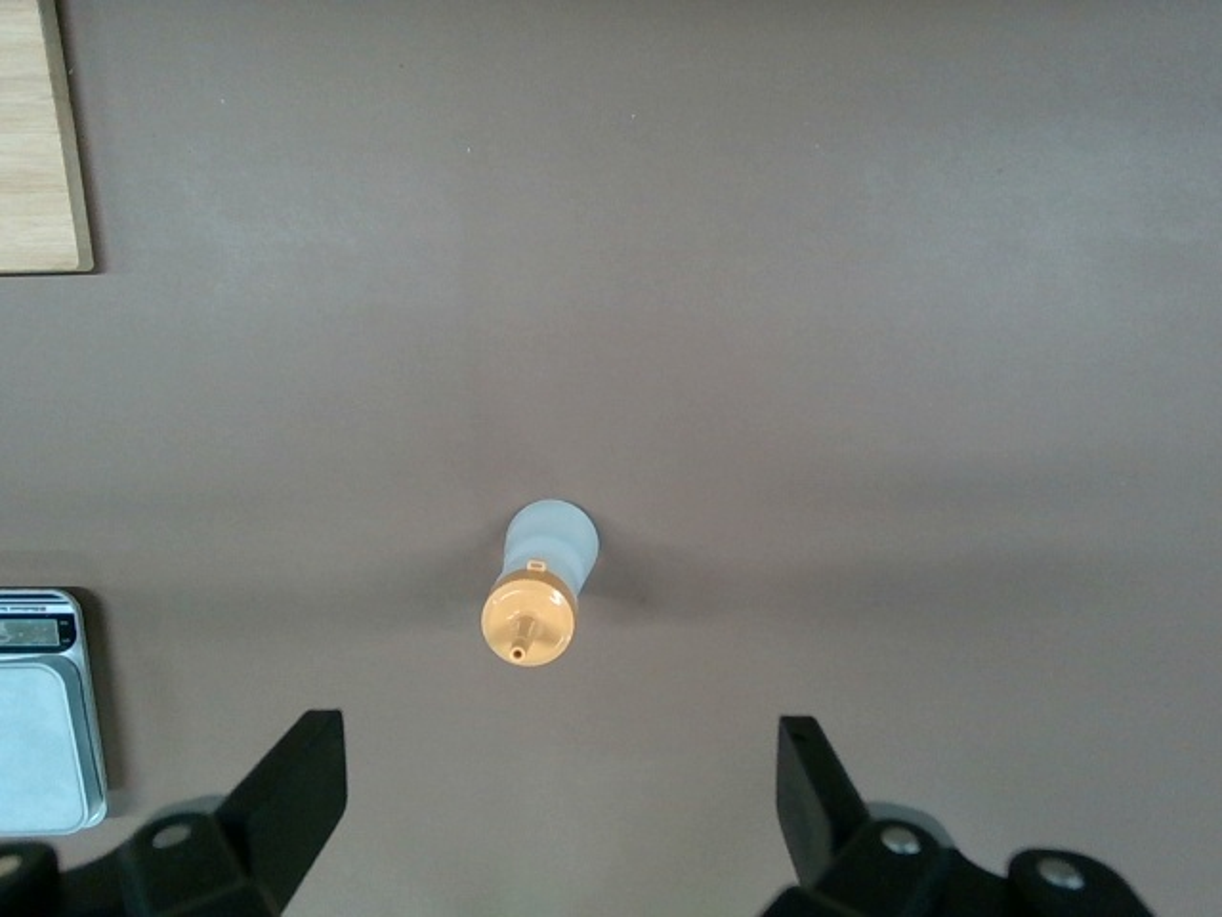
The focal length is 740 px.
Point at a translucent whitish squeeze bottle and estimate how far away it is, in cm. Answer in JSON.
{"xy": [554, 535], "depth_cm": 49.7}
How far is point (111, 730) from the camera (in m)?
0.61
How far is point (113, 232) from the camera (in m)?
0.53
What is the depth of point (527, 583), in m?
0.41
